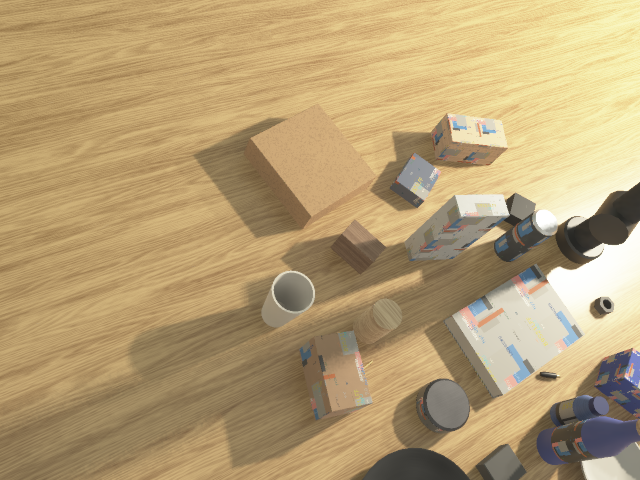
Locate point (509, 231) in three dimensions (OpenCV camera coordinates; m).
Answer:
(0.356, -0.016, 1.189)

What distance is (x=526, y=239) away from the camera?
1.146m

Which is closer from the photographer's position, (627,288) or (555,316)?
(555,316)

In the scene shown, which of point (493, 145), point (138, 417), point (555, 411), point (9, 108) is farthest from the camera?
point (493, 145)

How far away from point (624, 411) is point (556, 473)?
0.673 ft

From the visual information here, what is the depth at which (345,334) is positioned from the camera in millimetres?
971

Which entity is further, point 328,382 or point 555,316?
point 555,316

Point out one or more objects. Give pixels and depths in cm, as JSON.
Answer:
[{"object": "block", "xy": [358, 247], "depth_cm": 106.6}, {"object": "box", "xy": [415, 180], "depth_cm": 120.0}]

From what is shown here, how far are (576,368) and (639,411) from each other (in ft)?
0.432

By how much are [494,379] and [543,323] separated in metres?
0.162

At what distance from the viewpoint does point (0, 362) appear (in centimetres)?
87.6

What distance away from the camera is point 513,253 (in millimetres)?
1192

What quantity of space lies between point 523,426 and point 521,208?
0.423 m

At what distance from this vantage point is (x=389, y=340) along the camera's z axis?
1.081 metres

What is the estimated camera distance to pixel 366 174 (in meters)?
1.142

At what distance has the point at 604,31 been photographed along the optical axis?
1.640 m

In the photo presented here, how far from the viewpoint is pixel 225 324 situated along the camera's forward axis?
1.000 m

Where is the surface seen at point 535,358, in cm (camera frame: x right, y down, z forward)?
(38.2, 21.0, 112.1)
